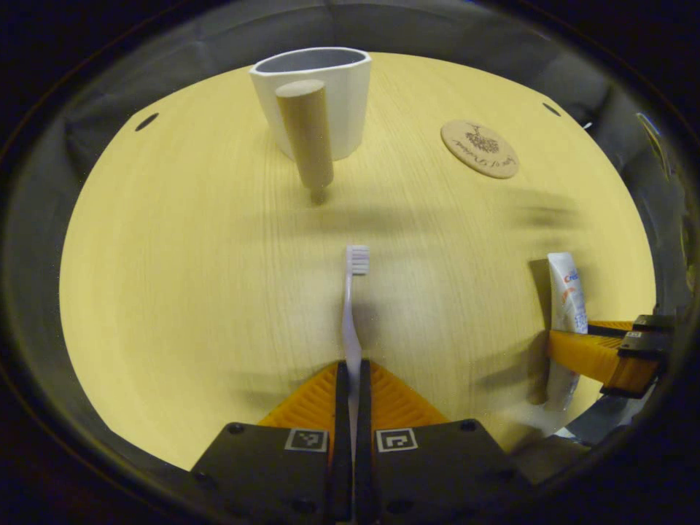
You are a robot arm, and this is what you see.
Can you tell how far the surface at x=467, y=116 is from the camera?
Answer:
It's roughly 0.19 m from the lens.
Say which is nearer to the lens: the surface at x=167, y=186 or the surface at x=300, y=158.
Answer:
the surface at x=300, y=158
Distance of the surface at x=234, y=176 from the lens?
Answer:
Roughly 0.17 m from the viewpoint.
